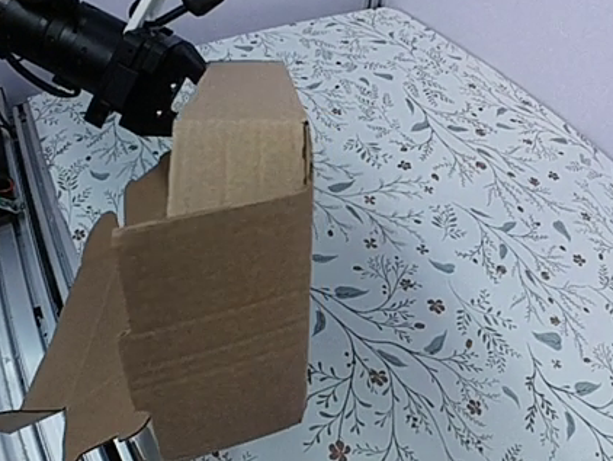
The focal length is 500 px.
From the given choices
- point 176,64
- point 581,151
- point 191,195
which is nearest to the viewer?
point 191,195

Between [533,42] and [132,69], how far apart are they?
66.1 centimetres

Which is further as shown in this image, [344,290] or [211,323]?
[344,290]

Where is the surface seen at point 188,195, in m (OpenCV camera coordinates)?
(-0.040, -0.012, 0.166)

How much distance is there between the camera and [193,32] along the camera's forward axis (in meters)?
0.789

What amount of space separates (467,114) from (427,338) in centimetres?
38.0

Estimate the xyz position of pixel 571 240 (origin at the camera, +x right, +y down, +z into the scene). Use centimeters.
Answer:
(31.3, 1.1, 52.9)

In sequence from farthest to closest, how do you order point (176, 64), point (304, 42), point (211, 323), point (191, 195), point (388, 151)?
point (304, 42) > point (388, 151) > point (176, 64) > point (191, 195) > point (211, 323)

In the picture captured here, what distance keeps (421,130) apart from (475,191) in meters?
0.121

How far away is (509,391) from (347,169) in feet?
0.996

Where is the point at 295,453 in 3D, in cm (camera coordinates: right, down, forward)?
(-0.6, 16.9, 35.2)

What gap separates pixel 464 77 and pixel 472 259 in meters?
0.384

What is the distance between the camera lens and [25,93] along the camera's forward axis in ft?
2.208

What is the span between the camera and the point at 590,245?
52.7 cm

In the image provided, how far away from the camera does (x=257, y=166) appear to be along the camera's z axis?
170 millimetres

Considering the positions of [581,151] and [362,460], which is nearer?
[362,460]

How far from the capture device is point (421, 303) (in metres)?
0.456

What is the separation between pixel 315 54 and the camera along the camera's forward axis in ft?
2.485

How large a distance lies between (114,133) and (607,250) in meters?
0.629

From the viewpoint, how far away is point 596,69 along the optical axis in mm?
624

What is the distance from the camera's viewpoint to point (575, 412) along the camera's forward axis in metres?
0.387

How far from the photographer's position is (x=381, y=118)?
25.52 inches

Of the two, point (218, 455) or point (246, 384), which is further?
point (218, 455)
